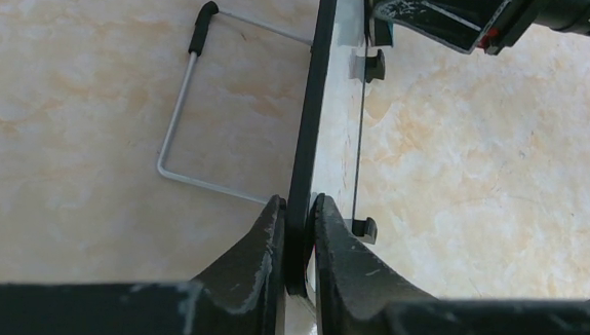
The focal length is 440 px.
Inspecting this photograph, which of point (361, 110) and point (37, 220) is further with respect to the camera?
point (361, 110)

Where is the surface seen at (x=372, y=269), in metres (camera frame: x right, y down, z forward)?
(0.015, 0.020, 0.087)

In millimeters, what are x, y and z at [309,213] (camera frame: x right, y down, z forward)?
(4, 13, 123)

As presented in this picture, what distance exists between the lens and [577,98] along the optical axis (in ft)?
1.895

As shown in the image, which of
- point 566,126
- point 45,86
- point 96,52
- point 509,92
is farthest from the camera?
point 566,126

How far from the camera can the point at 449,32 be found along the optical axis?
1.059ft

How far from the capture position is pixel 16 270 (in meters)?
0.247

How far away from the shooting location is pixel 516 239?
43.7 cm

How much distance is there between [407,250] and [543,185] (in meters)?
0.217

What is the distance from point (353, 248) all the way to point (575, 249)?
47.9 centimetres

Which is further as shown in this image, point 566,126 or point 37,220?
point 566,126

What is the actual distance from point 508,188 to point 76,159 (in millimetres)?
401

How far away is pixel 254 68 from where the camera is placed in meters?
0.361

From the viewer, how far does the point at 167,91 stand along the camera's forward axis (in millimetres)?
321

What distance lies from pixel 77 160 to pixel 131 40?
3.91 inches

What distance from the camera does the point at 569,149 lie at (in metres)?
0.532

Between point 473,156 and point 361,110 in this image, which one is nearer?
point 361,110

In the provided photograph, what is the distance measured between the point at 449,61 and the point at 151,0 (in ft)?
1.035

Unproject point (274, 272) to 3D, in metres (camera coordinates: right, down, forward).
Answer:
(-0.005, 0.024, 0.101)

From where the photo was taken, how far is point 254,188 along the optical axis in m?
0.327

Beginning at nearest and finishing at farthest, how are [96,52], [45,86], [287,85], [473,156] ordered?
[45,86], [96,52], [287,85], [473,156]

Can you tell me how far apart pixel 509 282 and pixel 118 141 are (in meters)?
0.362

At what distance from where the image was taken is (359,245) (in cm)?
10.1
